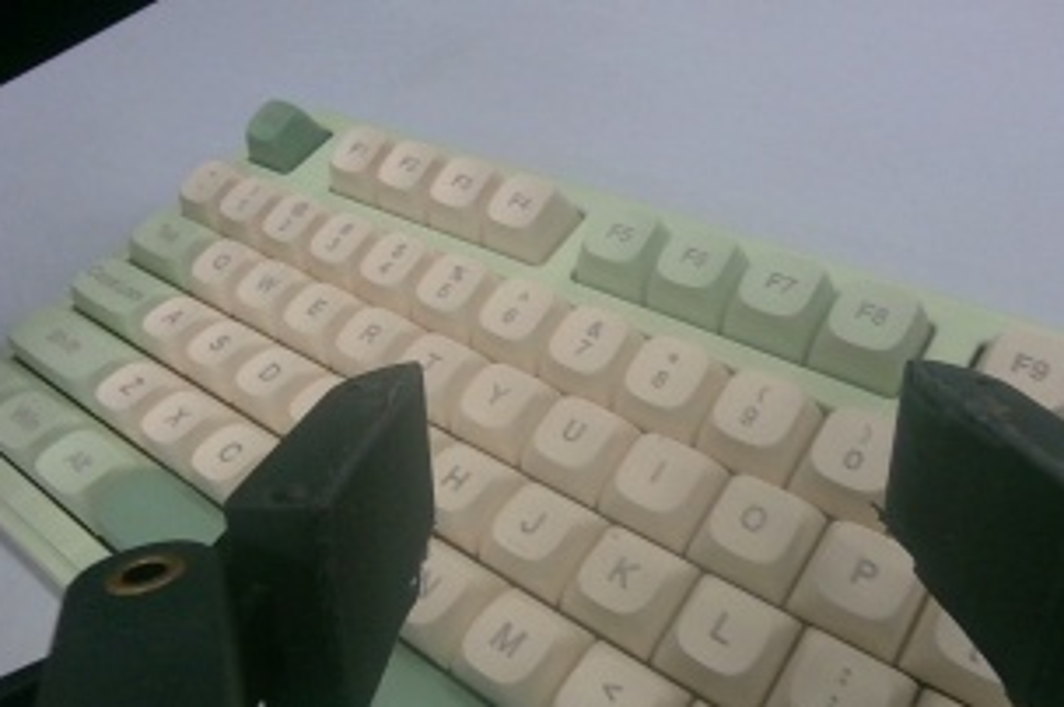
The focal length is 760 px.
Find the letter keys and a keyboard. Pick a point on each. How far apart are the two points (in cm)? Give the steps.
Letter keys: pixel (663, 509), depth ≈ 13.1 cm
Keyboard: pixel (568, 404), depth ≈ 14.7 cm
Offset in the image plane ≈ 2.5 cm
Depth offset = 14.7 - 13.1 = 1.6 cm
Straight-line distance = sqrt(offset in the image plane^2 + depth offset^2) = sqrt(2.5^2 + 1.6^2) = 3.0 cm
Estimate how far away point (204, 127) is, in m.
0.306
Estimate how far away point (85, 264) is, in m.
0.258
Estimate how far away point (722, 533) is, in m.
0.126
